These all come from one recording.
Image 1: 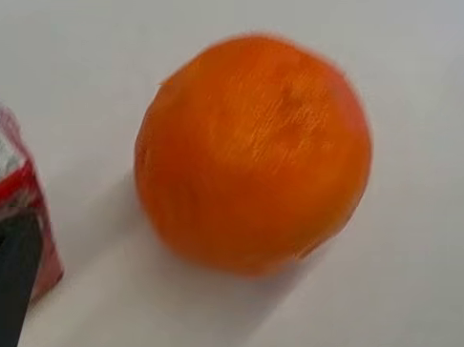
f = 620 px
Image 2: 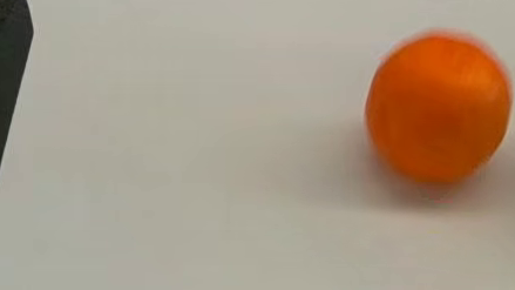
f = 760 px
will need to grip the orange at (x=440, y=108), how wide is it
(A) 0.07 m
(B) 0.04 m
(A) 0.07 m
